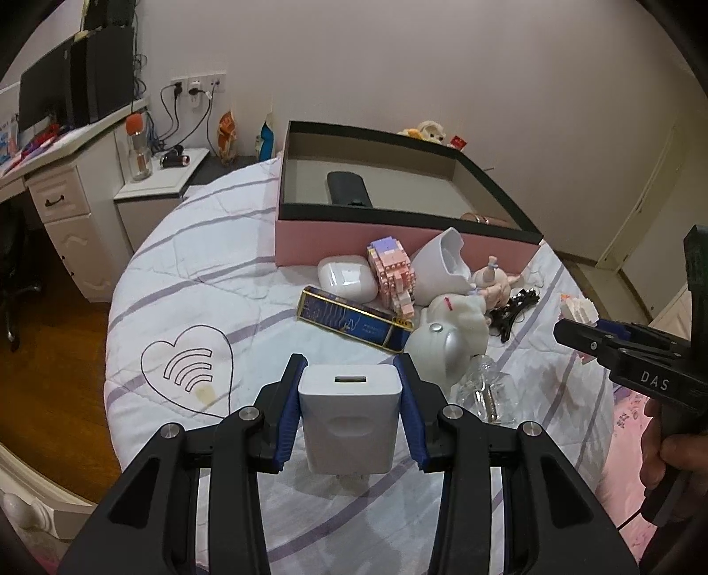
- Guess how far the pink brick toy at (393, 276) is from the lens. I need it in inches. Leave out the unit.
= 7.1
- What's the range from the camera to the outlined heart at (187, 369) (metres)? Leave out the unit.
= 0.144
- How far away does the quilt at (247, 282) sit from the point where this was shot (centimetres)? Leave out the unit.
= 20.0
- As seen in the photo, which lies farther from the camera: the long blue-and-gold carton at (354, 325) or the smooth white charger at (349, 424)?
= long blue-and-gold carton
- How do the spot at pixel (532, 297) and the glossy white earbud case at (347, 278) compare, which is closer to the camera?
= glossy white earbud case at (347, 278)
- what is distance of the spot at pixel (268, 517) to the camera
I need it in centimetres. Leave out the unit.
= 10.1
